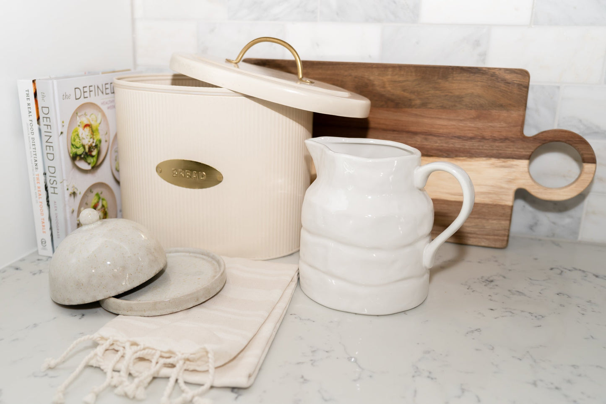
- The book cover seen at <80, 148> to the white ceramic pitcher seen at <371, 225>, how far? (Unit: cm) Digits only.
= 45.9
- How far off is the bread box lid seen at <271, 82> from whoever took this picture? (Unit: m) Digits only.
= 0.906
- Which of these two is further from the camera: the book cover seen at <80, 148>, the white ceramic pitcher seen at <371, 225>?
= book cover
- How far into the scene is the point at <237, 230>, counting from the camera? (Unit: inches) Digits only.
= 38.5
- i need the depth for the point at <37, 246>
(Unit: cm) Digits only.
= 102.4
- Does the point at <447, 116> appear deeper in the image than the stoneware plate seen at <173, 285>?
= Yes.
